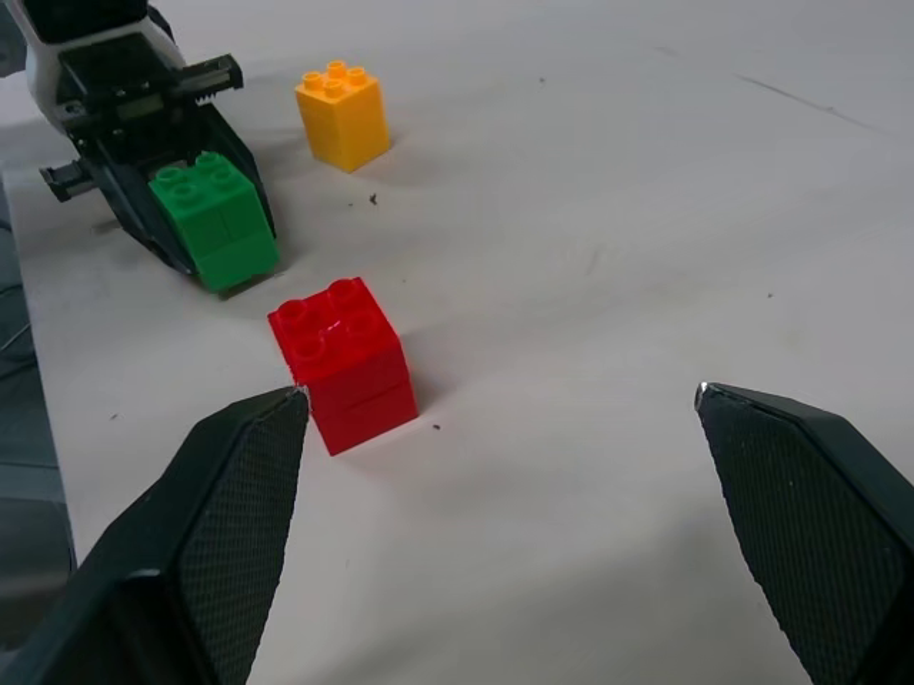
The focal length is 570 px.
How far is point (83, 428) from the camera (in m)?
0.18
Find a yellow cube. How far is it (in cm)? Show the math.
Position in the image: (340, 106)
Edges: (330, 63), (358, 165)
Size in the image = √((358 - 330)² + (165 - 63)²) = 106 px
Actual size ≈ 5.0 cm
Depth = focal length · actual size / size in the image = 570 · 5.0 / 106 = 26.9 cm
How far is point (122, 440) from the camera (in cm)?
18.1
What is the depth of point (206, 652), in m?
0.06
